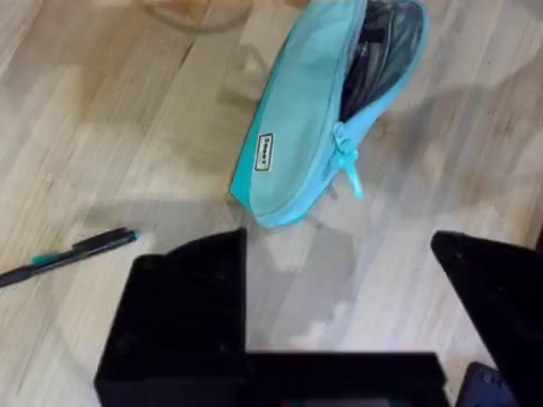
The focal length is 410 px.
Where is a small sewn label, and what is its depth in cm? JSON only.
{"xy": [265, 145], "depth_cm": 35.5}
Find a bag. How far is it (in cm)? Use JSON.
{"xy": [350, 55], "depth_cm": 33.1}
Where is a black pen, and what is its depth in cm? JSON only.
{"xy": [109, 241], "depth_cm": 36.2}
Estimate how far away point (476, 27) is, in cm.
44.7
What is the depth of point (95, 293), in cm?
36.5
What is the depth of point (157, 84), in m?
0.391
